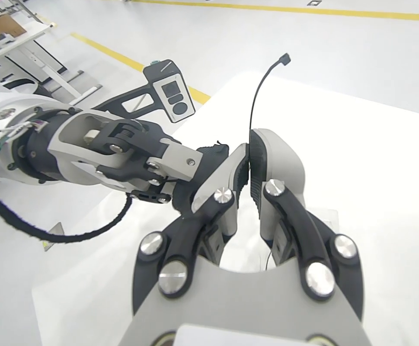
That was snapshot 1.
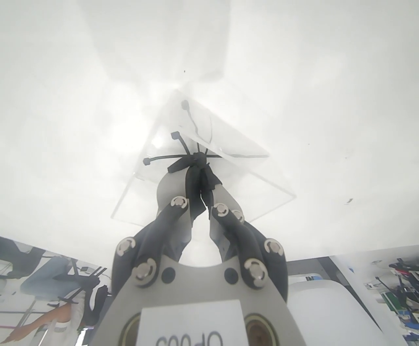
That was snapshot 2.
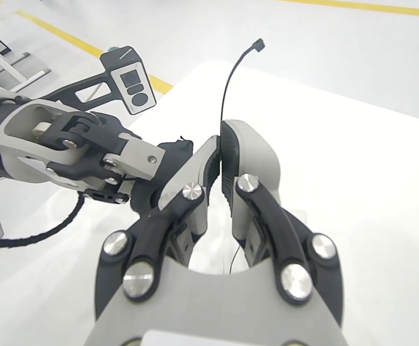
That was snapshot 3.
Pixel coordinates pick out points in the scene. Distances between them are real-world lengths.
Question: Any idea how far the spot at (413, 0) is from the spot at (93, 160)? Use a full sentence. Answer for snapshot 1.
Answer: The 3D distance between the spot at (413, 0) and the spot at (93, 160) comes to 2.536 metres.

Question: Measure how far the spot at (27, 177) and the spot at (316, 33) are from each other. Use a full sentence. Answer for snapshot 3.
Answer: From the spot at (27, 177) to the spot at (316, 33) it is 1.951 metres.

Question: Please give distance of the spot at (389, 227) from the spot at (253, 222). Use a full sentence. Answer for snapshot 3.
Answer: distance from the spot at (389, 227) to the spot at (253, 222) is roughly 0.264 metres

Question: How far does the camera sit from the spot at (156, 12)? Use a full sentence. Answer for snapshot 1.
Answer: The spot at (156, 12) has a depth from the camera of 3.240 metres.

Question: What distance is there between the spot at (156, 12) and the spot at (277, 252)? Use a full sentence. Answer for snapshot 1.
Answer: The Euclidean distance from the spot at (156, 12) to the spot at (277, 252) measures 4.380 metres.

